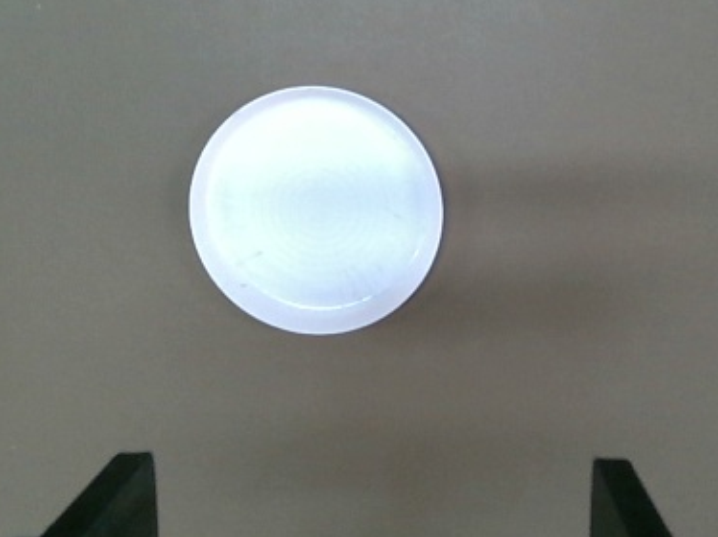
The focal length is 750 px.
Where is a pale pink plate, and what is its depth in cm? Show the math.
Pixel: (315, 211)
Edges: (189, 210), (444, 210)
Apparent size = 444 − 189 = 255 px
Physical size ≈ 18.6 cm
Distance = focal length × physical size ÷ apparent size = 750 × 18.6 ÷ 255 = 54.7 cm
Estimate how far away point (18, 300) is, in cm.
56.8
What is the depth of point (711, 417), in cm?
57.6
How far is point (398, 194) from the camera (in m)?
0.544
